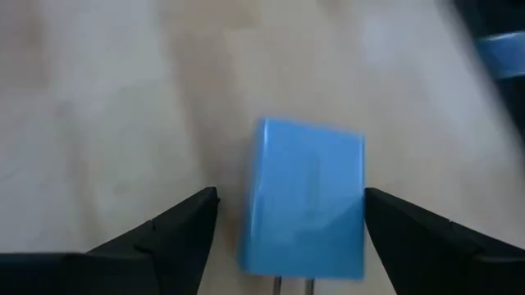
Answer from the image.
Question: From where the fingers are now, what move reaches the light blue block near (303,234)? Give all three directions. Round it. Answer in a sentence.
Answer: The fingertips will meet the light blue block near (303,234) after a gripper-frame move of 0 cm right, 0 cm down and 2 cm back.

